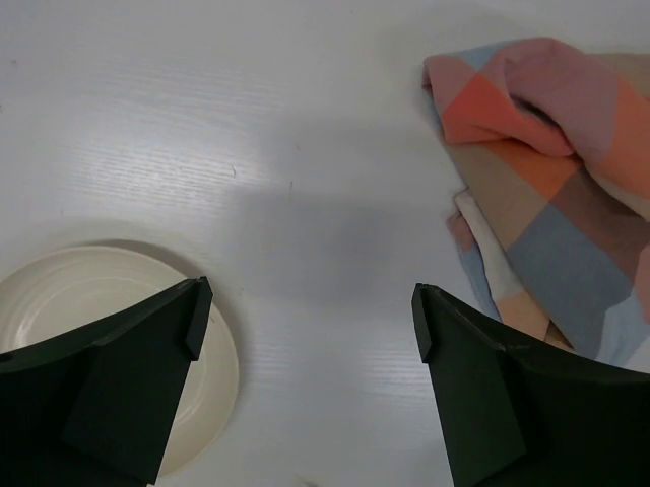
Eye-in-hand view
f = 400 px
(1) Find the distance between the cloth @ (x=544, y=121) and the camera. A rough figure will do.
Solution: Roughly 27 centimeters.
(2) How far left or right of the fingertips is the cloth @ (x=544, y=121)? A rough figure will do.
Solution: 16 centimeters to the right, approximately.
